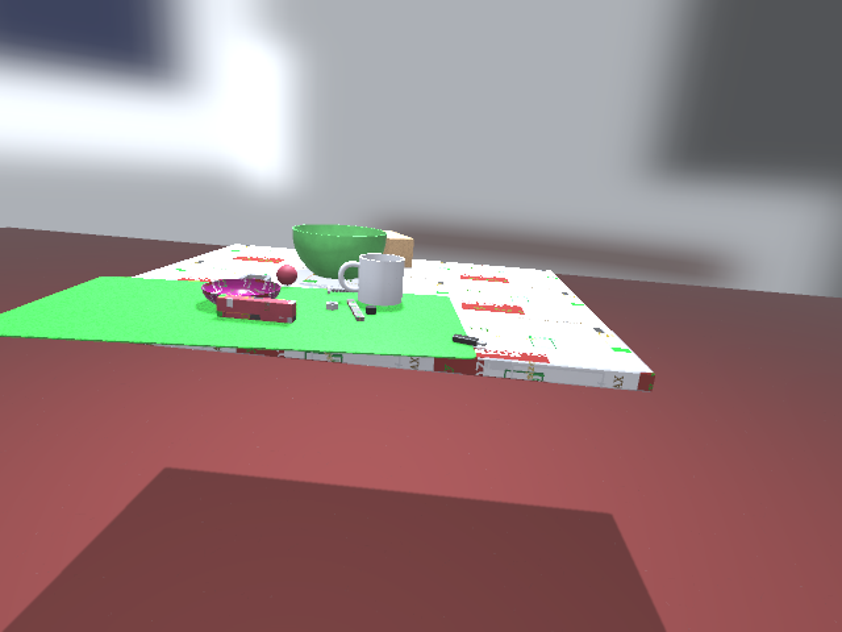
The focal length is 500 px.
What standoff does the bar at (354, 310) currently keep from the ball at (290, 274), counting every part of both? 0.143 m
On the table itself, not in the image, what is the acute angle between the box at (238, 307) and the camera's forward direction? 87°
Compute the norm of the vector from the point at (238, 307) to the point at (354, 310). 0.178 m
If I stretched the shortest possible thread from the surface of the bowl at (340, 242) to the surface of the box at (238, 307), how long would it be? 0.274 m
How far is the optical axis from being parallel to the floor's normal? 74°
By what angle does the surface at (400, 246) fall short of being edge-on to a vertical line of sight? 0°
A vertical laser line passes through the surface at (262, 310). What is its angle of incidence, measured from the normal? 90°
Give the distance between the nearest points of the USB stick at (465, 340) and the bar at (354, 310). 0.150 m
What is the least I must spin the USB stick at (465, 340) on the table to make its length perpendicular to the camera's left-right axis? 69°
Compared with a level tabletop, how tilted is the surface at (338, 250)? 79°
